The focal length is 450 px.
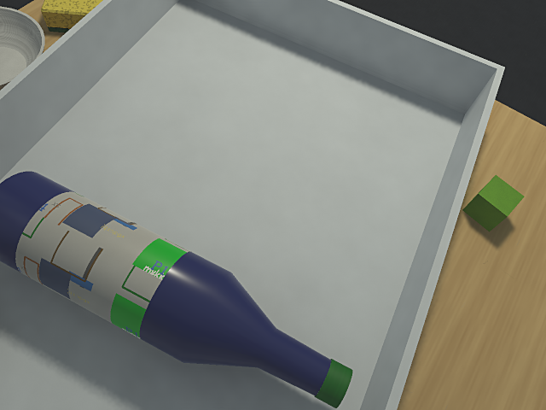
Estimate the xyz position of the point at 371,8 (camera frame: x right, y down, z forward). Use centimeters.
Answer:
(39.4, -78.6, 179.7)

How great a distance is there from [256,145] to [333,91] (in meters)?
0.124

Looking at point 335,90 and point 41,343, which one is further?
point 335,90

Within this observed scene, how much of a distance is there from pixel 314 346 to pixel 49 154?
317mm

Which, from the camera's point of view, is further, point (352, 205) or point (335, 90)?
point (335, 90)

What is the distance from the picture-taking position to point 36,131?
1.466 feet

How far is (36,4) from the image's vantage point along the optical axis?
0.556 m

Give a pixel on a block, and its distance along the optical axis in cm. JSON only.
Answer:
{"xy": [493, 203], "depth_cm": 43.7}

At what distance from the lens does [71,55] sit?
445 mm

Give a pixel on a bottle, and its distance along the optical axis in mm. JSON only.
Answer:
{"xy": [150, 286], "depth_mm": 318}

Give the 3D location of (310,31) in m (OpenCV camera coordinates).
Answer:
(0.045, -0.209, 0.541)

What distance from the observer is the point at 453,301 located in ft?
1.376

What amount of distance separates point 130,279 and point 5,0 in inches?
68.46

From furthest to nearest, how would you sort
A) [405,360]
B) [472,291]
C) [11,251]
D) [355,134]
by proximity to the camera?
[355,134] > [472,291] > [11,251] > [405,360]

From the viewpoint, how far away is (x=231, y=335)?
0.319 meters

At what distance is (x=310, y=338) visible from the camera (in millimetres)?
386

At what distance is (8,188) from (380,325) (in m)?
0.325

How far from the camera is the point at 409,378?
381 millimetres

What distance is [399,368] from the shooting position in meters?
0.311
